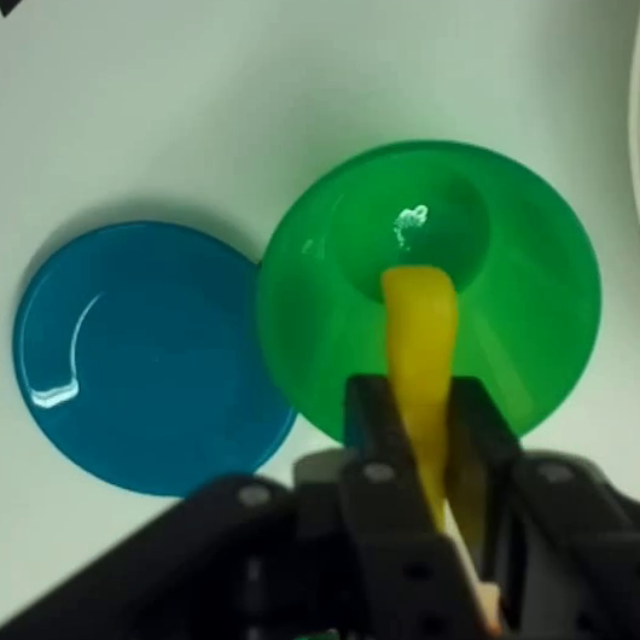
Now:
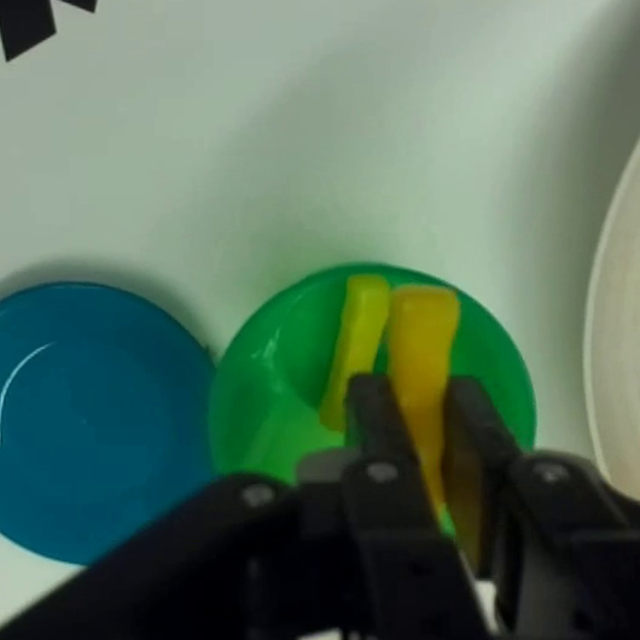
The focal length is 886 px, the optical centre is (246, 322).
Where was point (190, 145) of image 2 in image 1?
[199, 62]
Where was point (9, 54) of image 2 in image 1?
[4, 8]
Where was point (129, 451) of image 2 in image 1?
[201, 377]
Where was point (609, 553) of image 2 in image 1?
on the gripper
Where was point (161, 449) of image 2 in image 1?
[231, 371]
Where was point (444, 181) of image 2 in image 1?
[467, 44]
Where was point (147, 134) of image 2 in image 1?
[156, 60]
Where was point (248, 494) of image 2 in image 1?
on the gripper
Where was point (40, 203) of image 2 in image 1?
[67, 151]
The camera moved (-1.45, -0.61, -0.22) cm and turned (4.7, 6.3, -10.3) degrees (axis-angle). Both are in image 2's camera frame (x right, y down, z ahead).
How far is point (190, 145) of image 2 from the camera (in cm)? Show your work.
Match in image 1: (199, 62)
Lens distortion: small
Without the rotation = (199, 62) rotated by (-4.7, -6.3, 10.3) degrees = (143, 124)
Shift in x = 143 − 190 = -47 px
Pixels from centre = 143 − 246 = -103 px
Depth = (focal length × move right − pixels from centre × move ahead) ÷ shift = (886 × (-1.45) − (-103) × (-0.22)) ÷ (-47) = (-1284.7 − 22.66) ÷ (-47) = -1307.36 ÷ (-47) = 27.8 cm
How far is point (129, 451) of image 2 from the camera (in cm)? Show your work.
Match in image 1: (201, 377)
Lens distortion: small
Without the rotation = (201, 377) rotated by (-4.7, -6.3, 10.3) degrees = (86, 433)
Shift in x = 86 − 129 = -43 px
Pixels from centre = 86 − 246 = -160 px
Depth = (focal length × move right − pixels from centre × move ahead) ÷ shift = (886 × (-1.45) − (-160) × (-0.22)) ÷ (-43) = (-1284.7 − 35.2) ÷ (-43) = -1319.9 ÷ (-43) = 30.7 cm
